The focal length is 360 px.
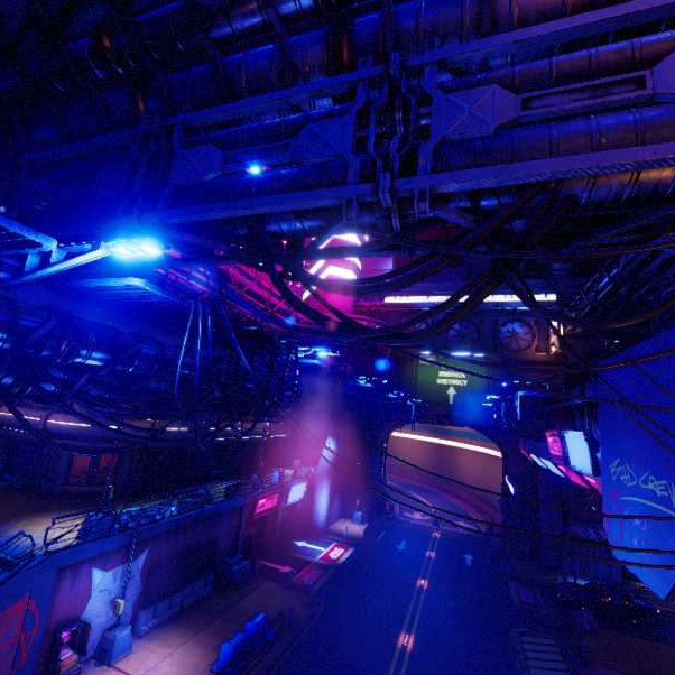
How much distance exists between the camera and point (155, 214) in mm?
6890

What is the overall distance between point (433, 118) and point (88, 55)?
7.78 m

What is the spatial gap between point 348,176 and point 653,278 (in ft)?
89.1

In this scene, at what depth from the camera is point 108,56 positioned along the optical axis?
24.6ft

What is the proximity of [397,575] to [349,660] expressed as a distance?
1064 cm

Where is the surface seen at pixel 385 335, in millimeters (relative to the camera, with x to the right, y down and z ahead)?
(754, -26, 5734)

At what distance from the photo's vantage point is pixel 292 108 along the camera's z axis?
7.15 m

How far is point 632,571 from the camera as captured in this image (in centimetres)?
986

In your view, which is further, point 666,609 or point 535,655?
point 666,609

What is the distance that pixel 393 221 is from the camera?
6114 mm

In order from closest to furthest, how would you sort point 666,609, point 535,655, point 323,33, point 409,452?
point 323,33 < point 535,655 < point 666,609 < point 409,452

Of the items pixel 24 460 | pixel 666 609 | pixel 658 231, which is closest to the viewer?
pixel 658 231

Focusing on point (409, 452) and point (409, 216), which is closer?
point (409, 216)

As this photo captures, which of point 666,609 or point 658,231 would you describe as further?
point 666,609

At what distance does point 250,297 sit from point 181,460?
1365 centimetres

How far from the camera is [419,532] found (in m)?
37.0

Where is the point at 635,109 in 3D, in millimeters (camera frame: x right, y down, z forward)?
(4139, -3176, 5112)

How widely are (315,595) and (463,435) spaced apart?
40279mm

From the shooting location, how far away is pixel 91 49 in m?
7.64

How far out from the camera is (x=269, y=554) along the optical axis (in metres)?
27.0

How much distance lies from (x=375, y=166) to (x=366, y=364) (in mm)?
36452

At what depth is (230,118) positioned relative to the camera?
7.04m

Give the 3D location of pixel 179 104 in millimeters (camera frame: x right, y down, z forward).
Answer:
(-3526, -5197, 7971)
